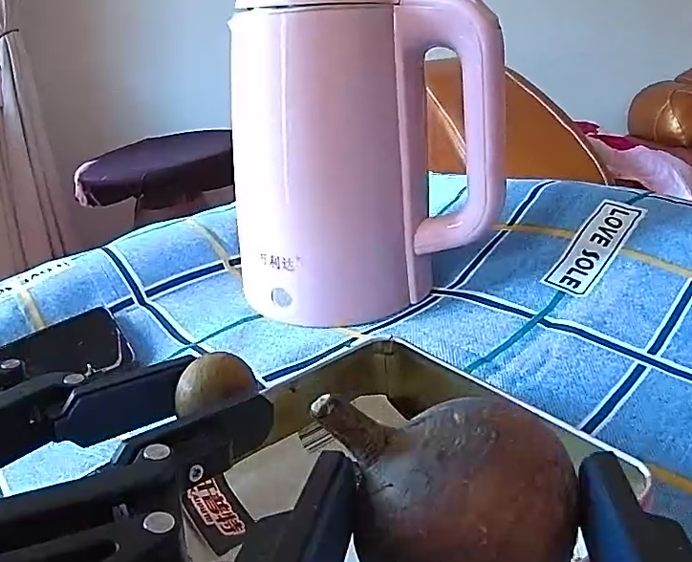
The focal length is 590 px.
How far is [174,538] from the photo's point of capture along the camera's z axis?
0.11 meters

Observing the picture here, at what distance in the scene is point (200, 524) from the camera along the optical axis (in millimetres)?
231

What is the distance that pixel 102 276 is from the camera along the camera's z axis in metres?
0.42

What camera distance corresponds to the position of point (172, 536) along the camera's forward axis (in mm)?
112

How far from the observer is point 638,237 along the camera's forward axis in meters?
0.37

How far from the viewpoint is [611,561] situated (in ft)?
0.27

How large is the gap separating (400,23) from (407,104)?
0.05 metres

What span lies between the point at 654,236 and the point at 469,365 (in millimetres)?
169

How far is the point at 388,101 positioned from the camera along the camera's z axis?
34.2 centimetres

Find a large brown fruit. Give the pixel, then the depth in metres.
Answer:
(466, 540), 0.095 metres

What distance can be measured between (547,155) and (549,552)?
108.2 cm

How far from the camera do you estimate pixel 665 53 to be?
2.18 metres

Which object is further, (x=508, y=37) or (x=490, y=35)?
(x=508, y=37)

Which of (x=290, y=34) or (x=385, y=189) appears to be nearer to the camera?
(x=290, y=34)

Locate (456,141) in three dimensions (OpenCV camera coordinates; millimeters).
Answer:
(208, -271, 1105)

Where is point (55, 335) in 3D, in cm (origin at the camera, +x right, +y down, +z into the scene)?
(-20.4, 3.4, 37.2)

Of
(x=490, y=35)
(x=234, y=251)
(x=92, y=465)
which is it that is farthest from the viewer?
(x=234, y=251)

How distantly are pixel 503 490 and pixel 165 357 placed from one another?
0.31 m
